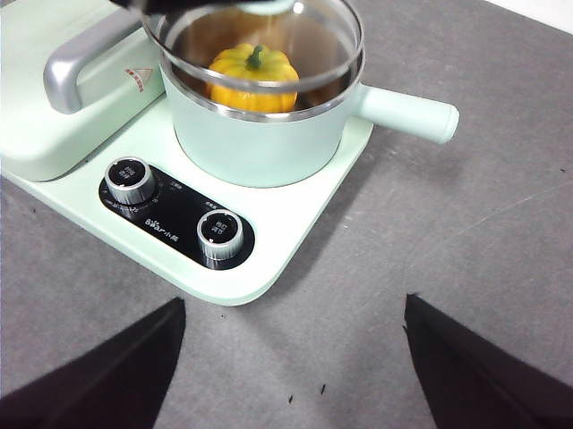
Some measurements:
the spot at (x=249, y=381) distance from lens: 12.3 inches
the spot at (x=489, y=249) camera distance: 15.8 inches
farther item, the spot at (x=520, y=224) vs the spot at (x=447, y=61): the spot at (x=447, y=61)
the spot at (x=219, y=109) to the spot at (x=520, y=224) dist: 13.1 inches
